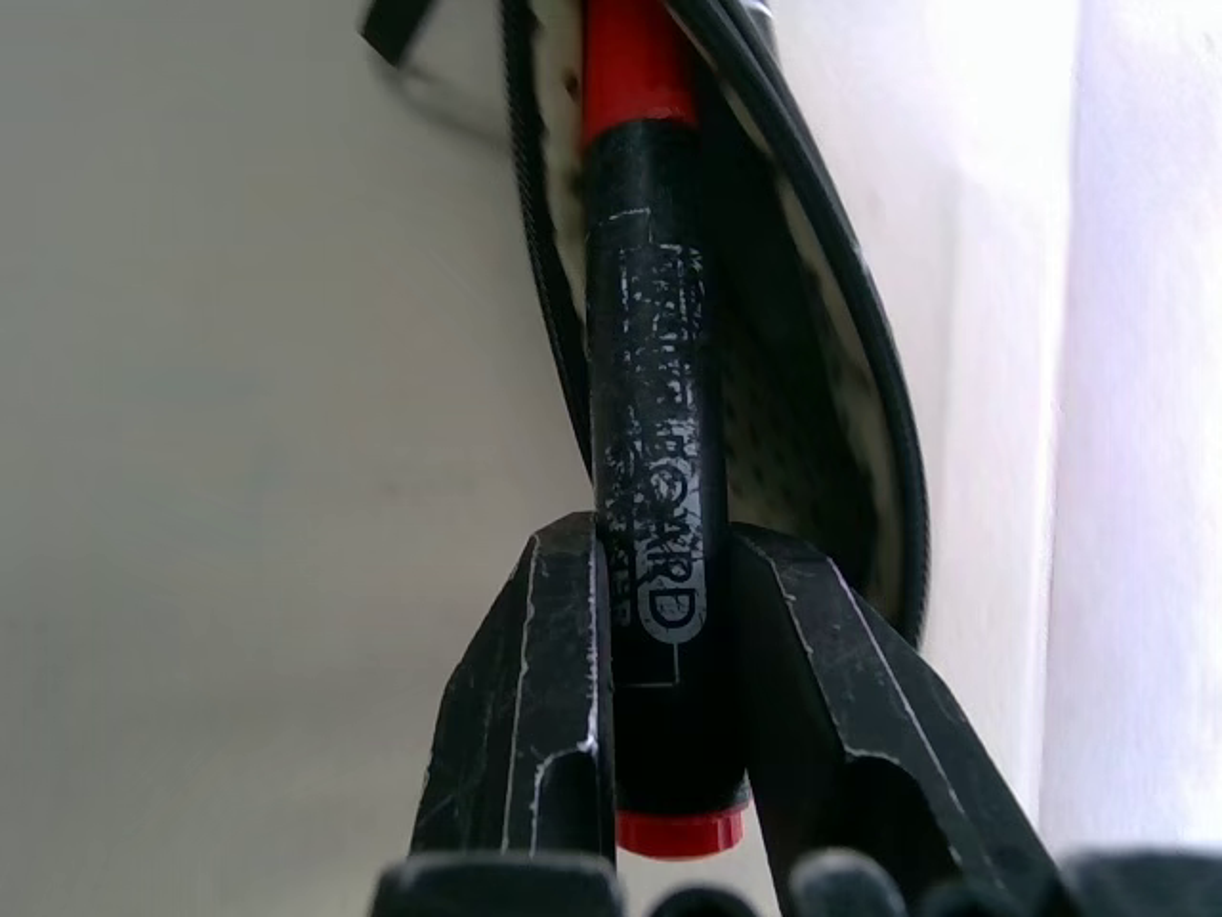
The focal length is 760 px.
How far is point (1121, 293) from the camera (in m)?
0.29
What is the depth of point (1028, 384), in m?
0.26
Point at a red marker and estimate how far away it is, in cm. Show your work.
Position in the image: (646, 440)
Endpoints: (591, 431), (722, 424)
Size in the image = sqrt((722 - 591)**2 + (431 - 424)**2) = 131 px
Actual size ~ 1.7 cm
Depth = focal length * actual size / size in the image = 760 * 1.7 / 131 = 9.9 cm
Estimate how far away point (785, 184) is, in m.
0.10
